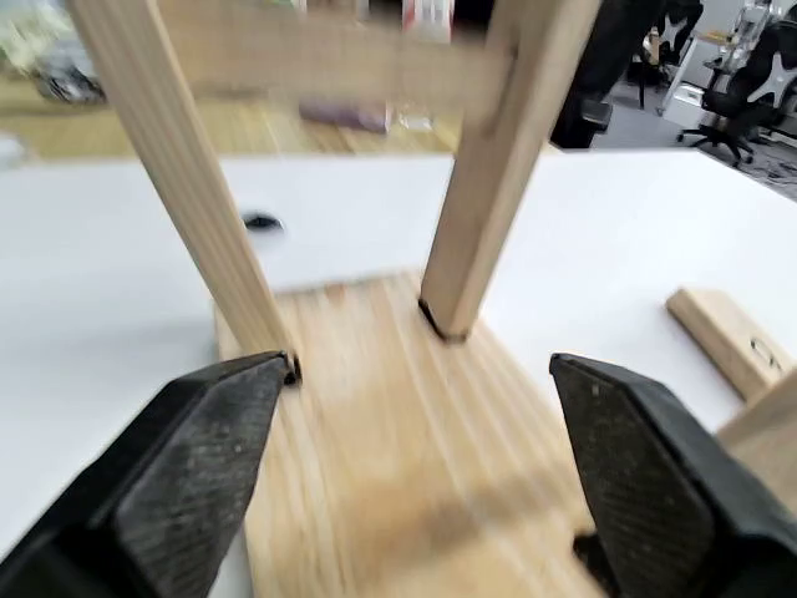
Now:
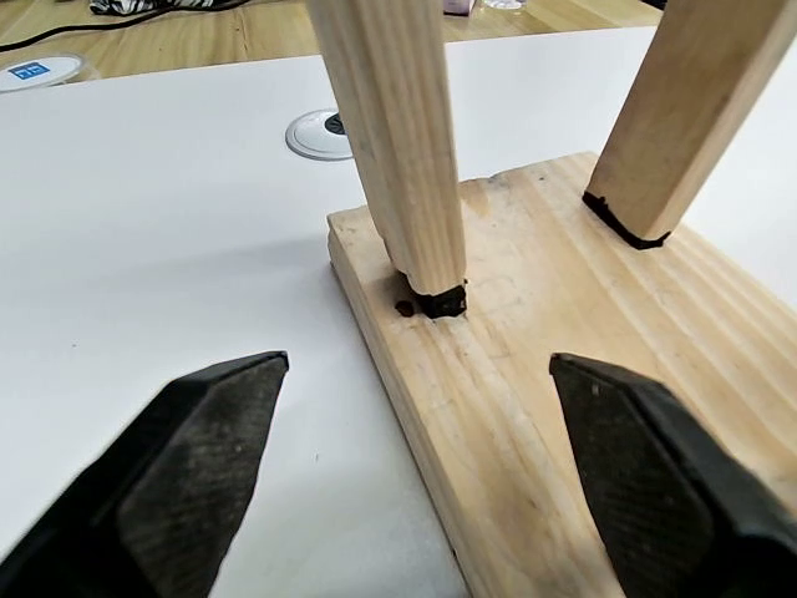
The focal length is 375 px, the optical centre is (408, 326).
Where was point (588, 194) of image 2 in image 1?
[421, 298]
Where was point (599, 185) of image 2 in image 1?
[426, 288]
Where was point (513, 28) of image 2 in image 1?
[422, 148]
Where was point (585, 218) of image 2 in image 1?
[415, 319]
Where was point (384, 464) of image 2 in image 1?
hidden
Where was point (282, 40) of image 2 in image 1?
[218, 142]
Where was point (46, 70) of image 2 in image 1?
out of view
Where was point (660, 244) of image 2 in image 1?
[462, 342]
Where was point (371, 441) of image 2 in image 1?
hidden
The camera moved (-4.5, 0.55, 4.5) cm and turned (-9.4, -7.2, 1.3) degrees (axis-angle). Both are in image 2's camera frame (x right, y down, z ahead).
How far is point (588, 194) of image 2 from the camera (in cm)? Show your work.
Same point in image 1: (421, 298)
Lens distortion: small
Corrected for the turn = (421, 298) rotated by (9.4, 7.2, -1.3) degrees = (468, 233)
Disparity in x = 468 - 588 = -120 px
Pixels from centre = 468 - 408 = 60 px
Depth = (focal length × move right - pixels from centre × move ahead) / disparity = (375 × (-4.5) - 60 × 4.5) / (-120) = (-1687.5 - 270) / (-120) = -1957.5 / (-120) = 16.3 cm
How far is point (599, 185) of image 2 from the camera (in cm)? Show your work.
Same point in image 1: (426, 288)
Lens distortion: small
Corrected for the turn = (426, 288) rotated by (9.4, 7.2, -1.3) degrees = (474, 222)
Disparity in x = 474 - 599 = -125 px
Pixels from centre = 474 - 408 = 66 px
Depth = (focal length × move right - pixels from centre × move ahead) / disparity = (375 × (-4.5) - 66 × 4.5) / (-125) = (-1687.5 - 297) / (-125) = -1984.5 / (-125) = 15.9 cm
